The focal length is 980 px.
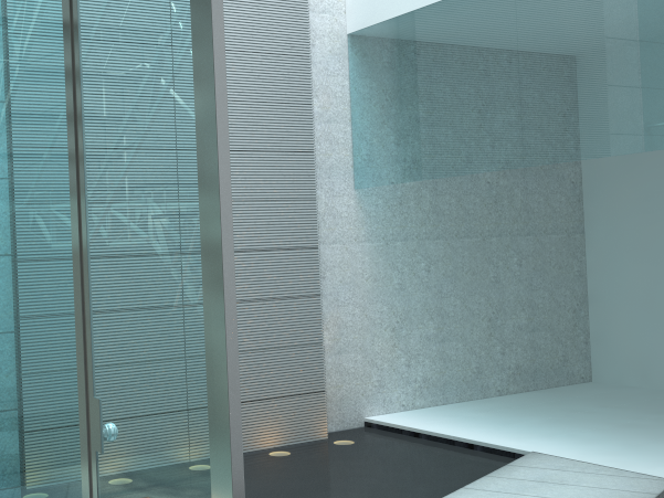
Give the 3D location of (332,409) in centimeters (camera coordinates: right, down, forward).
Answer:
(0, 108, 662)

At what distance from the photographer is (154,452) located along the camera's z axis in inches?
90.0

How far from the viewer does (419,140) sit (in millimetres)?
6197

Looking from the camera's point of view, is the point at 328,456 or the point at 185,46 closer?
the point at 185,46

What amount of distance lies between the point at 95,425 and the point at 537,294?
222 inches

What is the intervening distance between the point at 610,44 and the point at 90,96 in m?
3.23

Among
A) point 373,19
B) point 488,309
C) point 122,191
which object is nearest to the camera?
point 122,191

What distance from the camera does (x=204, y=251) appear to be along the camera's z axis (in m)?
2.04

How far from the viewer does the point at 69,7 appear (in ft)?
8.61

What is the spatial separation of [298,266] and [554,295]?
2.54 m

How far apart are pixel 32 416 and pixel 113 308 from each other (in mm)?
798

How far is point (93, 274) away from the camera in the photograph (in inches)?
101

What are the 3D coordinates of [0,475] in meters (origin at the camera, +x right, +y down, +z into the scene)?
(-1.16, 0.79, 3.36)

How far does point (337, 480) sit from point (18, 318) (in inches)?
100

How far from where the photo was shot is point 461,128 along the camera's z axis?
5.88m

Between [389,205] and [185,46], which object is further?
[389,205]

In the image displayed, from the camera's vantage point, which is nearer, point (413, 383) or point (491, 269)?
point (413, 383)

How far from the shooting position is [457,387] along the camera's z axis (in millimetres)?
7268

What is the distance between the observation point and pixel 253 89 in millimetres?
6114

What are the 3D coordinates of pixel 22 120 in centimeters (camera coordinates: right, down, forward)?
(-97, -40, 303)

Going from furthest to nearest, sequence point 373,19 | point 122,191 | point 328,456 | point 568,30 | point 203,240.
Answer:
point 373,19
point 328,456
point 568,30
point 122,191
point 203,240

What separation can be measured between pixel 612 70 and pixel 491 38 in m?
0.89

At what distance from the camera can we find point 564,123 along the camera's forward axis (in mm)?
5241
